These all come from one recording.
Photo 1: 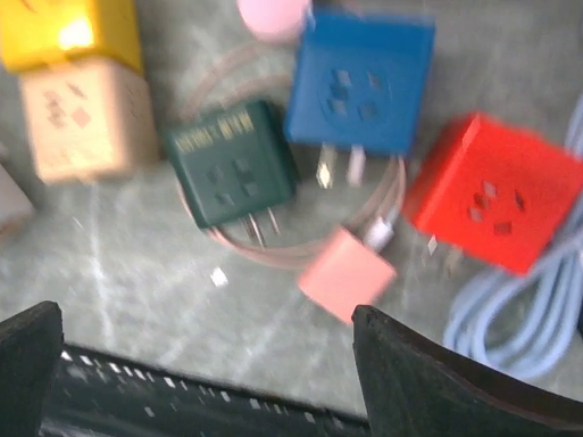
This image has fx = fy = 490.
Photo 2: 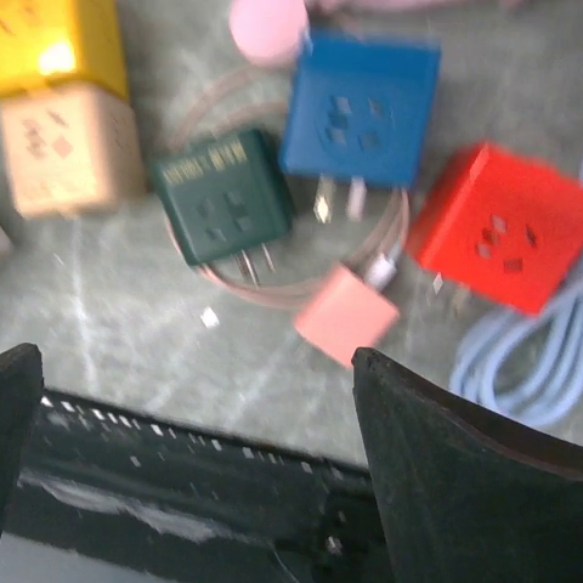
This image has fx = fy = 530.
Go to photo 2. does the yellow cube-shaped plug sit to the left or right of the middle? Left
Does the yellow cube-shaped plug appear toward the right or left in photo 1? Left
